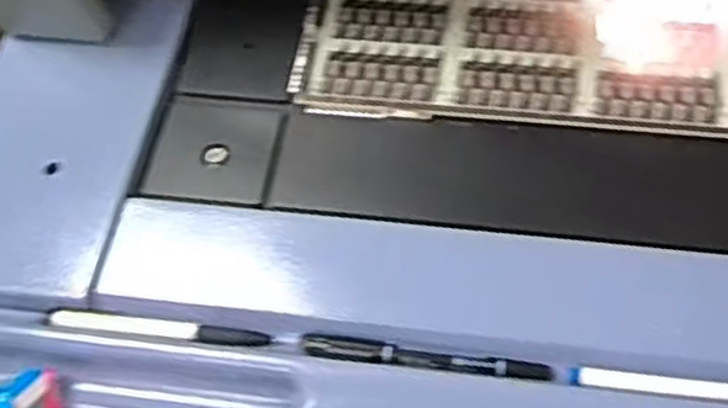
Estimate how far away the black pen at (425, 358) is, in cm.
47.0
